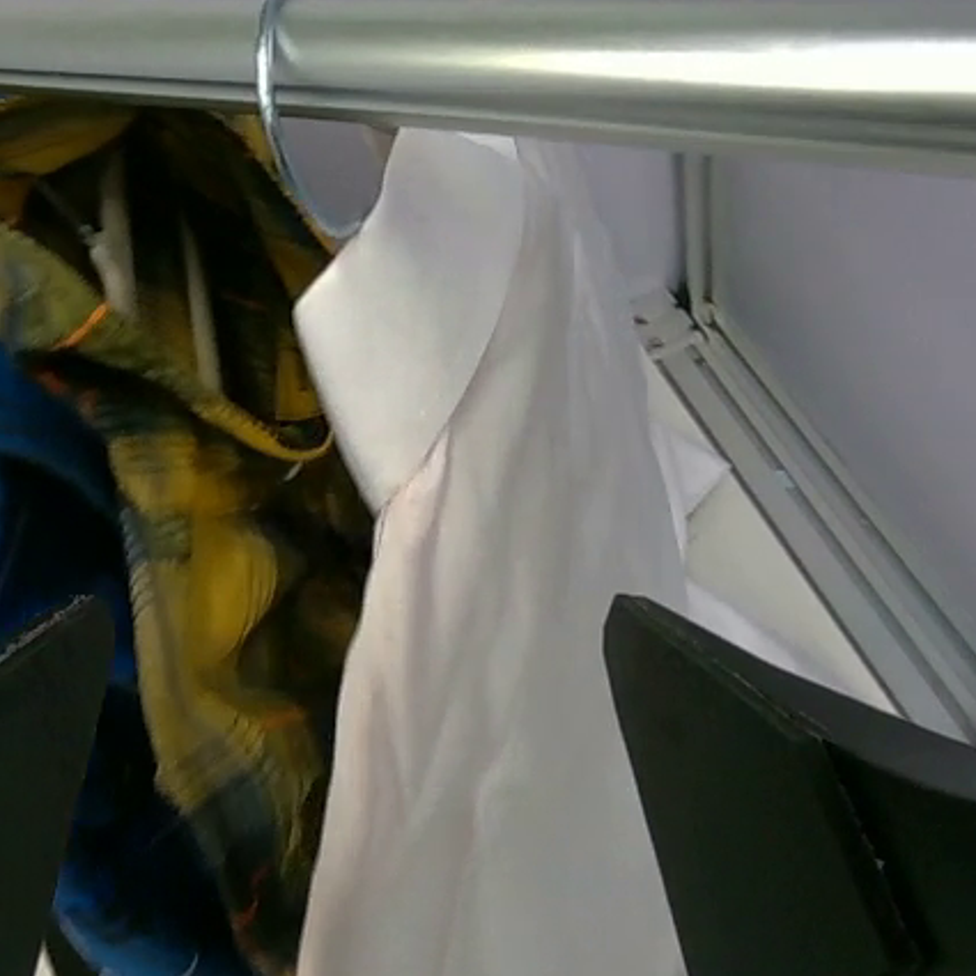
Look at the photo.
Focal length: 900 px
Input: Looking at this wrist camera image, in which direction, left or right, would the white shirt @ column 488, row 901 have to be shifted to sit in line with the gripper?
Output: Left.
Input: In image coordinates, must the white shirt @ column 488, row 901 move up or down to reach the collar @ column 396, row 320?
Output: Up.
